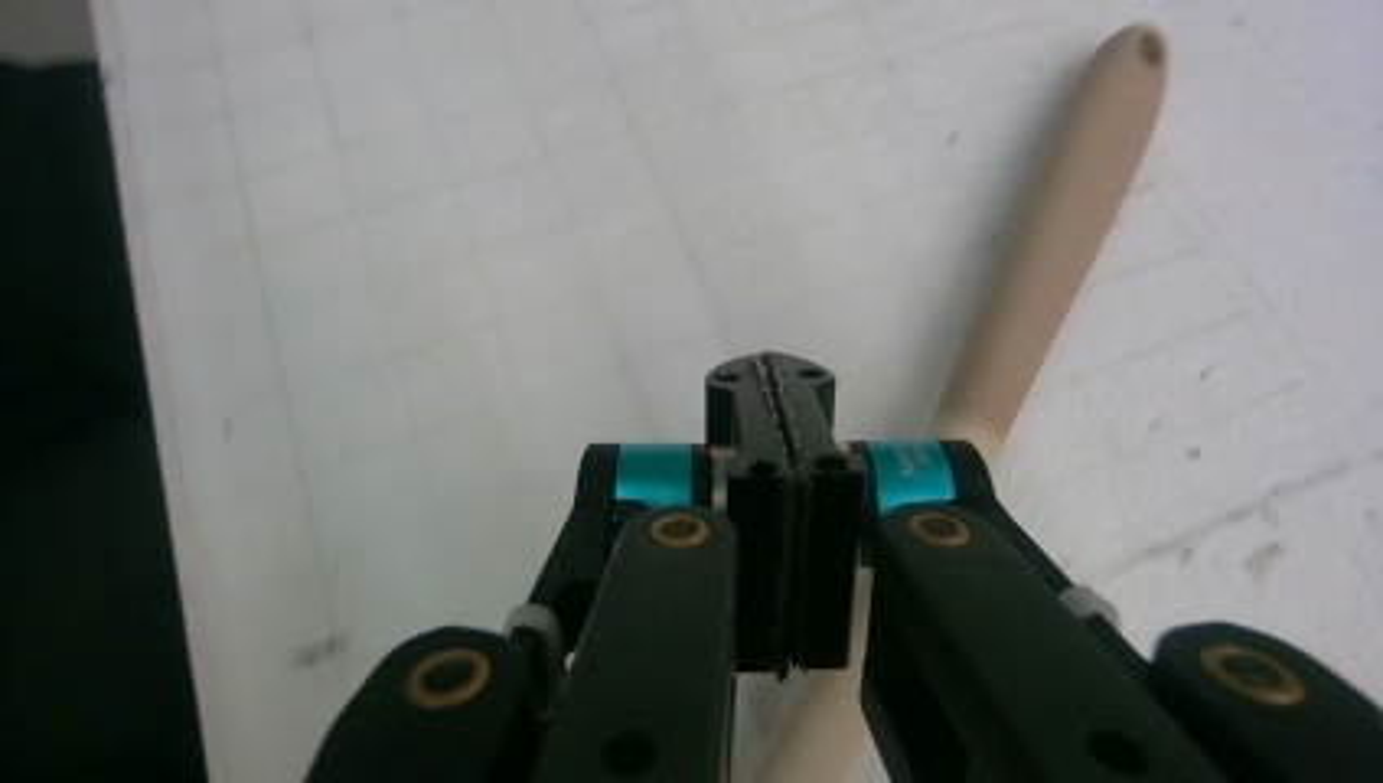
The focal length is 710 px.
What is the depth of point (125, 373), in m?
0.153
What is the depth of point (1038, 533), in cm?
14.9
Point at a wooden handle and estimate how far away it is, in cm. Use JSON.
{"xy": [1087, 168], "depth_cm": 17.2}
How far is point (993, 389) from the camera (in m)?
0.155
